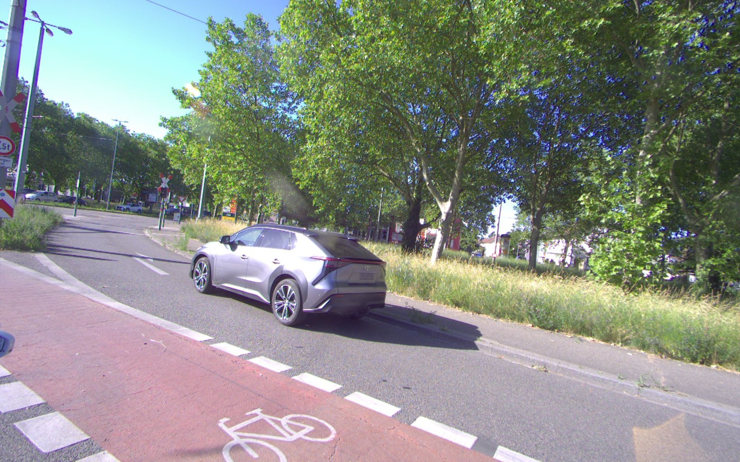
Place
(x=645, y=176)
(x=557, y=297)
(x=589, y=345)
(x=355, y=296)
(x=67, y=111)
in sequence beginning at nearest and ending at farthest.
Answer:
(x=355, y=296) → (x=589, y=345) → (x=557, y=297) → (x=645, y=176) → (x=67, y=111)

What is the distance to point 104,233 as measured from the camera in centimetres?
1996

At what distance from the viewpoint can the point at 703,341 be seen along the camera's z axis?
6421mm

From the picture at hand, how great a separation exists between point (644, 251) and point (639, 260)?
0.96 feet

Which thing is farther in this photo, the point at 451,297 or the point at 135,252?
the point at 135,252

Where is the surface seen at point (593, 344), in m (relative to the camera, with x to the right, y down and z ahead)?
(4.17, 1.87, 7.16)

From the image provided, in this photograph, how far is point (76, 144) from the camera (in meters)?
67.2

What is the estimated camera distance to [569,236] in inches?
1927

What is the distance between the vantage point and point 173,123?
22.1m

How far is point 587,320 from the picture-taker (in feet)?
24.8

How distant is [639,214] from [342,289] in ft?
39.0

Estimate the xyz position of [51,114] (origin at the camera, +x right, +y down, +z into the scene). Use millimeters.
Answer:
(-50929, -19464, 60519)

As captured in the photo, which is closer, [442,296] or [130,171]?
[442,296]

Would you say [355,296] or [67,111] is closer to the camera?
[355,296]

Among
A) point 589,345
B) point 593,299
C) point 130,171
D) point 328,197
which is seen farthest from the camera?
point 130,171

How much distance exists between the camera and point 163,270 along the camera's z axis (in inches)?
419

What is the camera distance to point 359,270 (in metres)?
5.83

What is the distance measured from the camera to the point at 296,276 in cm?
607

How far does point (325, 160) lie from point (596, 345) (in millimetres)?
13217

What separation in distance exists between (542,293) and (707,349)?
2869mm

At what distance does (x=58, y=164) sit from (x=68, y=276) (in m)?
74.0

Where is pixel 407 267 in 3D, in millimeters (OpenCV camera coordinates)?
(1098, 781, 11755)

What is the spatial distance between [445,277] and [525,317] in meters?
2.40
